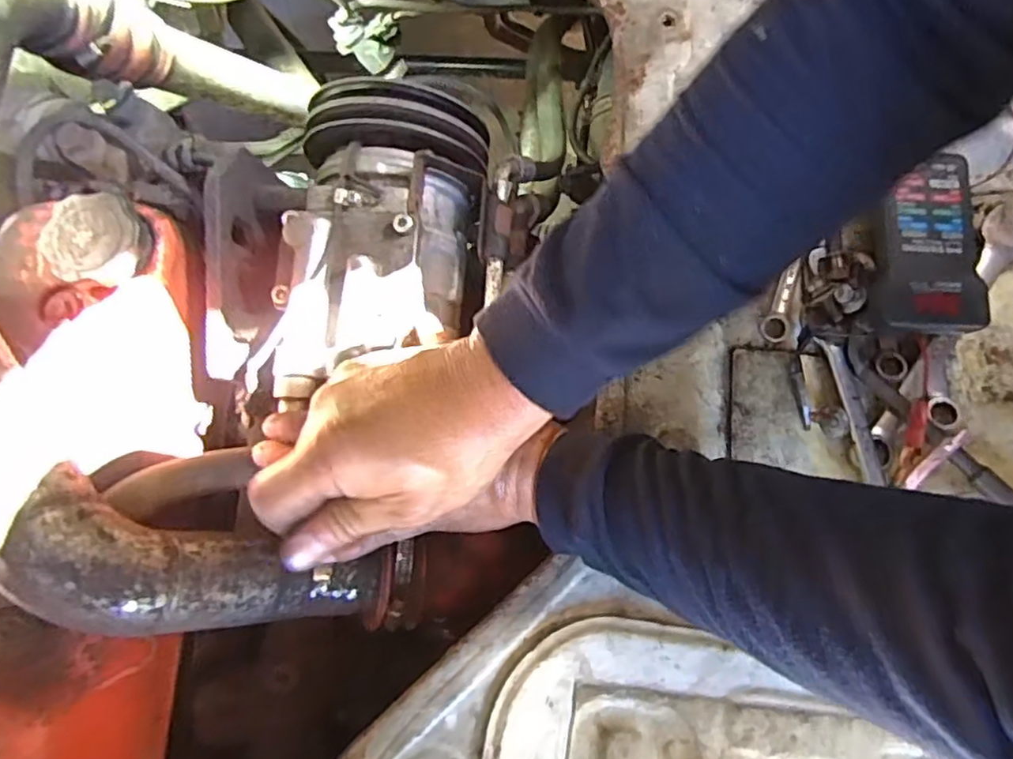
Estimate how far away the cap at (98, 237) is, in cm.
37.8
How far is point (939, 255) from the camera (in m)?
0.407
